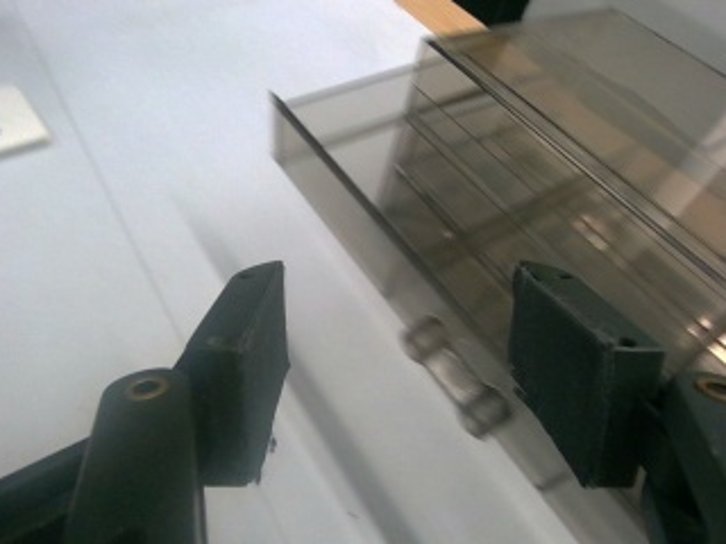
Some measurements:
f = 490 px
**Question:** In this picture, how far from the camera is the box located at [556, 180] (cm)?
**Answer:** Roughly 18.2 cm.

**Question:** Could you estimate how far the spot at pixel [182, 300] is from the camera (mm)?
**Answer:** Roughly 229 mm.

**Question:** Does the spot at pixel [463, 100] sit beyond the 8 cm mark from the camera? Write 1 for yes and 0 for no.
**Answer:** 1

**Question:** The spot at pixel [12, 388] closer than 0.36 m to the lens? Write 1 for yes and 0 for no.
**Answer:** 1

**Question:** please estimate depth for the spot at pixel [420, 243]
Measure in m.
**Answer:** Roughly 0.259 m.

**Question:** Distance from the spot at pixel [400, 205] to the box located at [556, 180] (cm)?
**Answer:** Roughly 9.6 cm.

